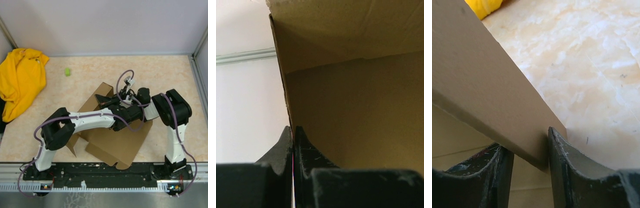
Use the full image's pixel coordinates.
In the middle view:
Operator: What distance is the upright cardboard panel at pixel 377,108 from the camera at?
[A] 97.4 cm
[B] 56.3 cm
[C] 32.5 cm
[D] 18.8 cm
Robot: D
Operator: I want the depth gap: how far behind the spot at pixel 311,93 is the spot at pixel 225,134?
[A] 48.2 cm
[B] 69.7 cm
Robot: A
Operator: Along the viewing direction, how far away is the spot at pixel 250,46?
[A] 72.5 cm
[B] 126.3 cm
Robot: A
Operator: How far does the spot at pixel 334,76 lie from the point of view of this shot?
[A] 39.2 cm
[B] 19.7 cm
Robot: B
Operator: Estimate the true distance between the spot at pixel 378,24 and the spot at pixel 408,70.
[A] 13.6 cm
[B] 3.3 cm
[C] 27.9 cm
[D] 6.7 cm
Robot: D
Operator: Compare the depth of the spot at pixel 378,24 and the spot at pixel 383,56. Which is farther?
[A] the spot at pixel 378,24
[B] the spot at pixel 383,56
Robot: B
Operator: Distance of the upright cardboard panel at pixel 377,108 relative to the spot at pixel 250,46?
[A] 8.6 cm
[B] 17.1 cm
[C] 67.5 cm
[D] 34.0 cm
Robot: C
